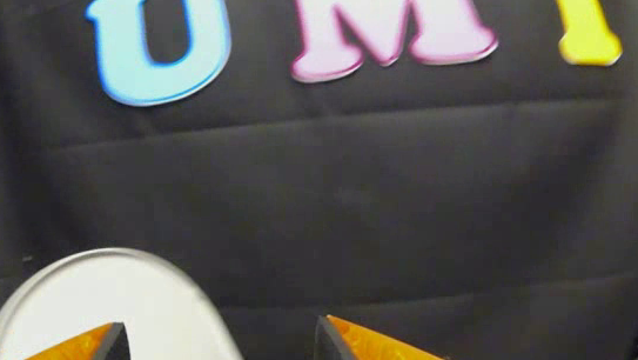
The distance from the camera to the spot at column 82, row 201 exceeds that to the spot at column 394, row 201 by 4.1 inches.
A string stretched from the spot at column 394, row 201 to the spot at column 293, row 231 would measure 7.7 inches.
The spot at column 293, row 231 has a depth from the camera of 28.1 inches.
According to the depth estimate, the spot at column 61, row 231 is 31.5 inches from the camera.
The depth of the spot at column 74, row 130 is 30.0 inches.
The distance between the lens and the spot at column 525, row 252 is 25.2 inches.
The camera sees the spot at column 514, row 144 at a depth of 24.7 inches.
